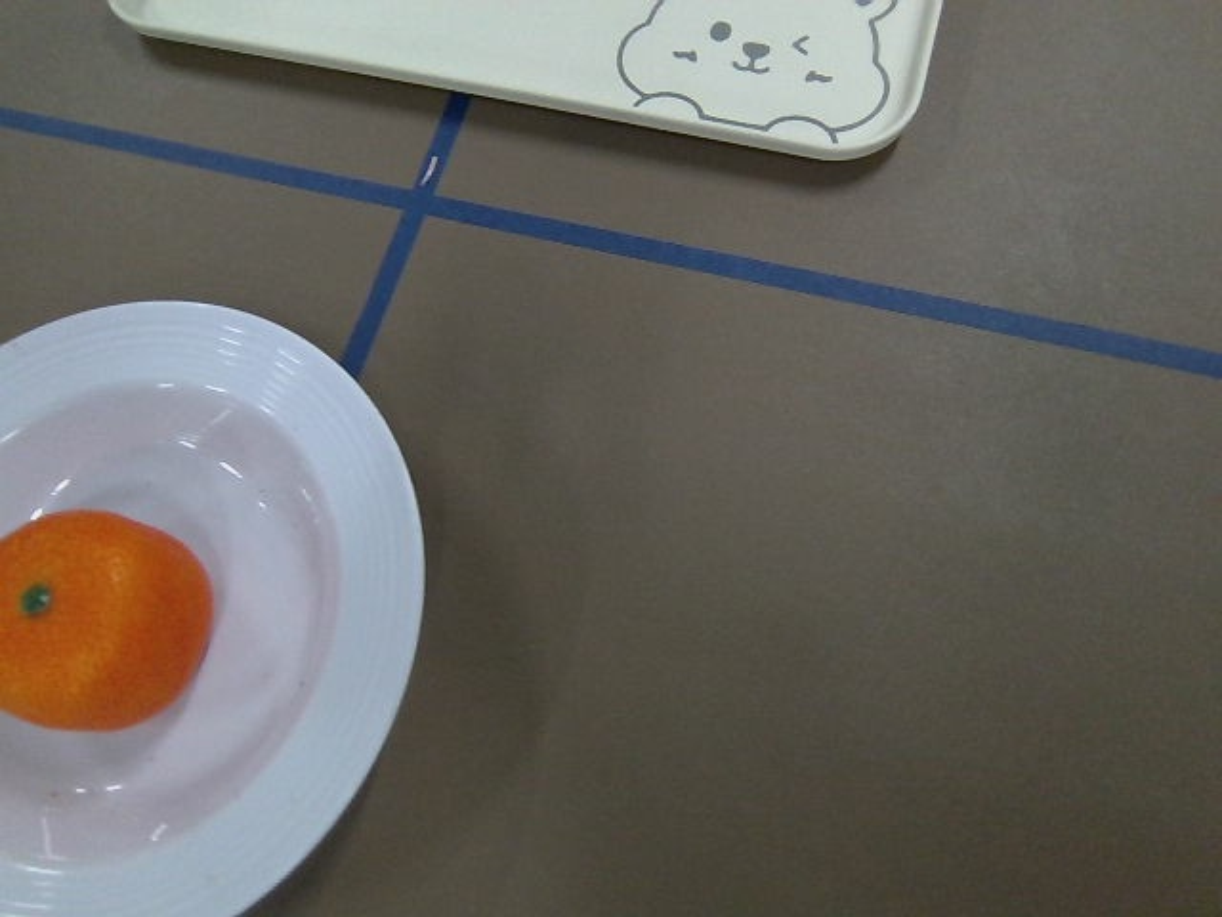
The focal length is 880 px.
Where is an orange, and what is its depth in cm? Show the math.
Pixel: (104, 593)
Edge pixels: (106, 512), (106, 728)
Size in the image = 728 − 512 = 216 px
True size ≈ 6.8 cm
Depth = focal length × true size ÷ size in the image = 880 × 6.8 ÷ 216 = 27.7 cm
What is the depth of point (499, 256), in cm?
35.8
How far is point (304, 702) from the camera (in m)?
0.280
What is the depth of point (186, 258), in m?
0.374
